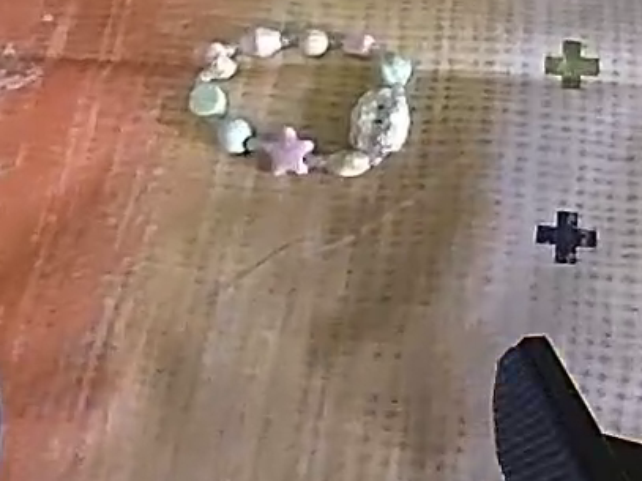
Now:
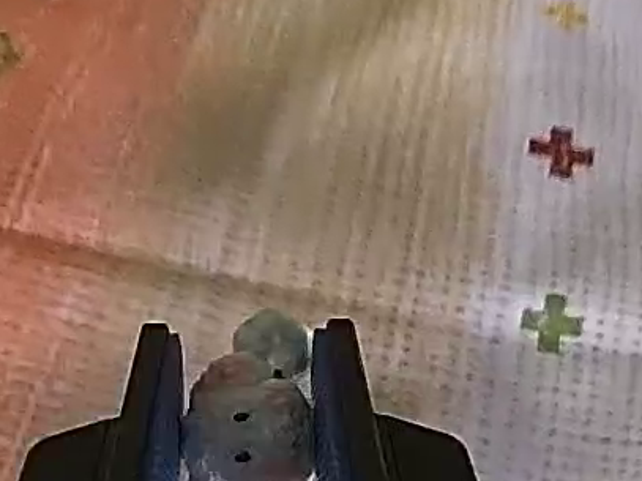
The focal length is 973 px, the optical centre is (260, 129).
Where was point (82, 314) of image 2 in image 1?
[171, 111]
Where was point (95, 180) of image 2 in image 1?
[173, 10]
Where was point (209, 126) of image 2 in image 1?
out of view
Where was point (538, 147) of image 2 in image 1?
out of view
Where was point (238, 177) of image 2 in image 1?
out of view
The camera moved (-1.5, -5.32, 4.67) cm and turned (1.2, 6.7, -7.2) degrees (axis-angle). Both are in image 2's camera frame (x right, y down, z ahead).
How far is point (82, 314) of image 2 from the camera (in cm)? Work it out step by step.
In image 1: (171, 111)
Lens distortion: small
Corrected for the turn = (171, 111) rotated by (-1.2, -6.7, 7.2) degrees = (57, 113)
Parallax in y = 113 - 314 = -201 px
Pixels from centre = 113 - 129 = -16 px
Depth = (focal length * move down - pixels from centre * move ahead) / parallax = (973 * (-5.32) - (-16) * 4.67) / (-201) = (-5176.36 - (-74.72)) / (-201) = -5101.64 / (-201) = 25.4 cm
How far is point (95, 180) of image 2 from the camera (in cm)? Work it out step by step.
In image 1: (173, 10)
Lens distortion: small
Corrected for the turn = (173, 10) rotated by (-1.2, -6.7, 7.2) degrees = (72, 11)
Parallax in y = 11 - 180 = -169 px
Pixels from centre = 11 - 129 = -118 px
Depth = (focal length * move down - pixels from centre * move ahead) / parallax = (973 * (-5.32) - (-118) * 4.67) / (-169) = (-5176.36 - (-551.06)) / (-169) = -4625.3 / (-169) = 27.4 cm
